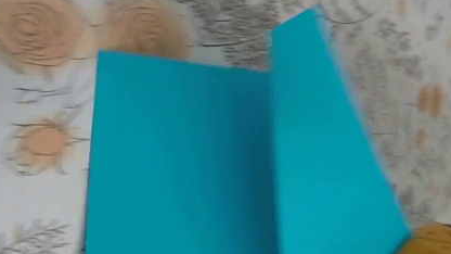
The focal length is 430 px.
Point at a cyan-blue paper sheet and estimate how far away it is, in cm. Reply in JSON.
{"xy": [241, 193], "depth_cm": 18.5}
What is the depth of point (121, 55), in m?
0.161
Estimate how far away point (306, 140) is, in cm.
13.9
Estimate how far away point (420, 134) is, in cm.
42.5
